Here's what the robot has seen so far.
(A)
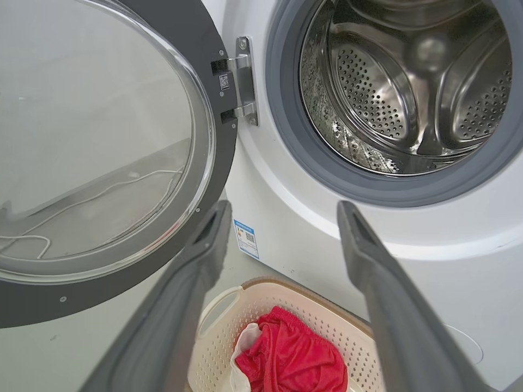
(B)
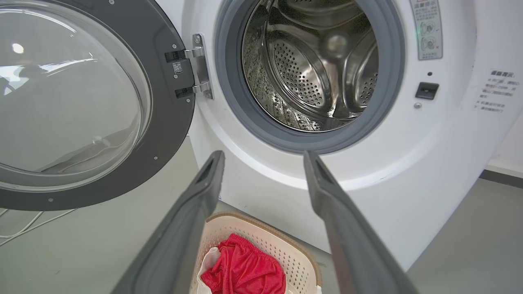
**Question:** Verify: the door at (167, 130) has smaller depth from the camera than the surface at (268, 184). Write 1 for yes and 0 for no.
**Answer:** 1

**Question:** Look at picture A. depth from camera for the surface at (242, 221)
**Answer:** 65.3 cm

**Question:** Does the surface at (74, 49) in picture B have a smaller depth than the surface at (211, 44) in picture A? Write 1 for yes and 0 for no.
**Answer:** 1

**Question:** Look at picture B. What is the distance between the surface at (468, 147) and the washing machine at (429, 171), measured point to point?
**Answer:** 6.0 cm

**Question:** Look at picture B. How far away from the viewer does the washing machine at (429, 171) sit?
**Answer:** 29.7 cm

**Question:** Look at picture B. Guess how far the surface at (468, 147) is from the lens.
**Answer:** 25.5 cm

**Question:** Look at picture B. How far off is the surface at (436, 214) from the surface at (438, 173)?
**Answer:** 8.5 cm

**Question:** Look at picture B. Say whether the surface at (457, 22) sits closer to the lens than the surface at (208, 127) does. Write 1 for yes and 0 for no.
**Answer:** 1

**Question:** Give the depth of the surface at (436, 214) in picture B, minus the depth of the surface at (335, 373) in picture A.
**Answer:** -11.8 cm

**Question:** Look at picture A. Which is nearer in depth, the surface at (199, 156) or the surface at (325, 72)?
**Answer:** the surface at (199, 156)

